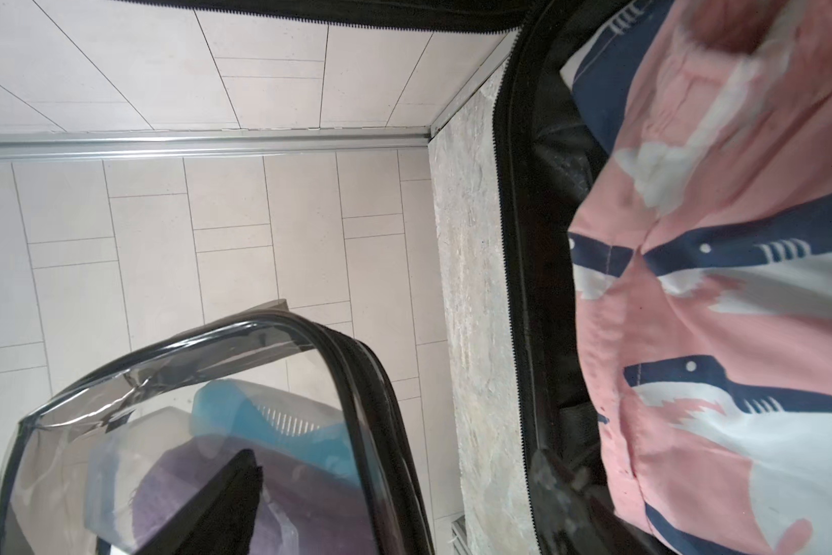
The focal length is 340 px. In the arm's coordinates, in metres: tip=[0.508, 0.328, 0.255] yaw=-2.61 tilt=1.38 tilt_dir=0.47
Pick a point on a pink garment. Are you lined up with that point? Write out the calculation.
Pink garment: pixel (735, 350)
Spot straight below the gripper: (776, 391)
Error right in the picture ≈ -0.013 m
Error up in the picture ≈ 0.008 m
Picture right, in the arm's axes = (cos(yaw), sin(yaw)) = (cos(-2.61), sin(-2.61)) = (-0.862, -0.507)
Picture up, in the arm's axes = (-sin(yaw), cos(yaw)) = (0.507, -0.862)
Move = error right * picture right + error up * picture up = -0.013 * (-0.862, -0.507) + 0.008 * (0.507, -0.862) = (0.015, 0.000) m
Target = tip + move = (0.508, 0.328) + (0.015, 0.000) = (0.523, 0.328) m
Length of the move = sqrt(0.015^2 + 0.000^2) = 0.015 m
Lined up (within 0.02 m)? 0.015 < 0.02, so yes
